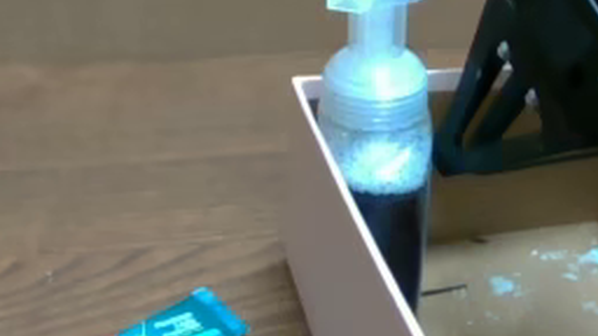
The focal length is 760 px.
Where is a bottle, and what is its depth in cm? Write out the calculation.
Location: (374, 103)
Edges: (323, 131), (430, 131)
Apparent size = 430 - 323 = 107 px
Real size ≈ 4.2 cm
Depth = focal length * real size / apparent size = 760 * 4.2 / 107 = 29.8 cm
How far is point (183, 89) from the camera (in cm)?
56.2
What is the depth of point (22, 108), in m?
0.525
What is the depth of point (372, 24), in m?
0.277
